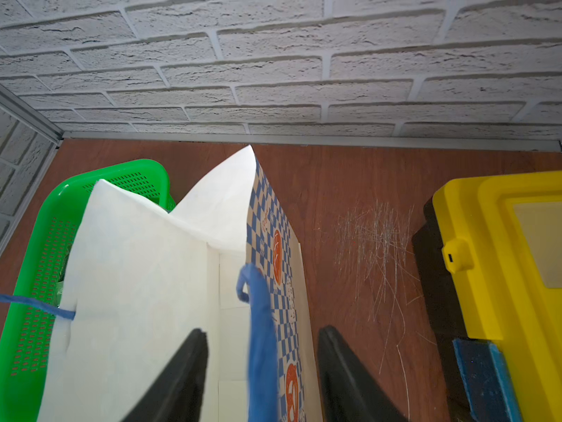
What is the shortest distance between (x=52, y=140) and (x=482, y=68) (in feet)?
3.29

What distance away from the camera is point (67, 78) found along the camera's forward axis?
0.48 m

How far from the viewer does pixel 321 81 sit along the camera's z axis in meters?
0.41

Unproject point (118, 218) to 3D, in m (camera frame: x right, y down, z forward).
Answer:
(-0.135, 0.006, 0.187)

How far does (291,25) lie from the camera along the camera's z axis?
0.33 m

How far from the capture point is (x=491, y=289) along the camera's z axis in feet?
0.72

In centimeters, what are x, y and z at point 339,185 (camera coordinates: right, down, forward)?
(10.8, -4.5, 45.3)

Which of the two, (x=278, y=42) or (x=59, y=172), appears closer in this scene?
(x=278, y=42)

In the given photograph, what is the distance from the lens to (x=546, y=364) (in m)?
0.18

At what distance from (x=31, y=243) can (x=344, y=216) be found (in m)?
0.56

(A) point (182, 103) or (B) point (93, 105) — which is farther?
(B) point (93, 105)

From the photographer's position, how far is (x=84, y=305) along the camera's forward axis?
0.568 feet

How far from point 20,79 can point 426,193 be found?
88.9cm

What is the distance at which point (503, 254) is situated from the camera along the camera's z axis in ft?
0.70

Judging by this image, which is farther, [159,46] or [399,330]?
[159,46]

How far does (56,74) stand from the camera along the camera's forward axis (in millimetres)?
471

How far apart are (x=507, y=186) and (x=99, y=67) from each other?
0.65m

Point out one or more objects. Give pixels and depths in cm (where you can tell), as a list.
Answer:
- bag [143,274]
- yellow-and-black toolbox [541,274]: 20.8 cm
- blue cord handle [257,292]
- green perforated basket [12,347]: 33.3 cm
